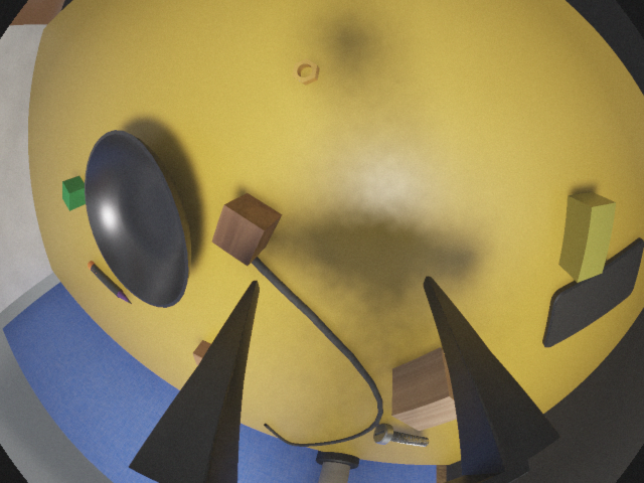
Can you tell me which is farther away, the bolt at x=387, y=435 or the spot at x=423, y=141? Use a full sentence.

Comparing the spot at x=423, y=141 and the bolt at x=387, y=435, the more distant object is the bolt at x=387, y=435.

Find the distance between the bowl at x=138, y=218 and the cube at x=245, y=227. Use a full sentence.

Between the bowl at x=138, y=218 and the cube at x=245, y=227, the distance is 141 mm.

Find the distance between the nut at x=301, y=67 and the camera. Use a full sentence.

The z-distance from the camera to the nut at x=301, y=67 is 106 mm.

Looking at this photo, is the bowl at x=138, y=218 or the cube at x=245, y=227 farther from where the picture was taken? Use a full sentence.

Of the two, the bowl at x=138, y=218 and the cube at x=245, y=227, the farther is the bowl.

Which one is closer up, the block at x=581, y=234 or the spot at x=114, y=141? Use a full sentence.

Comparing the block at x=581, y=234 with the spot at x=114, y=141, the nearer to the camera is the block at x=581, y=234.

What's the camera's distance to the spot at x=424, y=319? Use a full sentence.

The camera sees the spot at x=424, y=319 at a depth of 159 mm.

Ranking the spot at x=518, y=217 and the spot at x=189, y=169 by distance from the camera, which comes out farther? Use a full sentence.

For the spot at x=518, y=217 versus the spot at x=189, y=169, the deeper object is the spot at x=189, y=169.

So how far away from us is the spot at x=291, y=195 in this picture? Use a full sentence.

In this image, the depth of the spot at x=291, y=195 is roughly 142 mm.

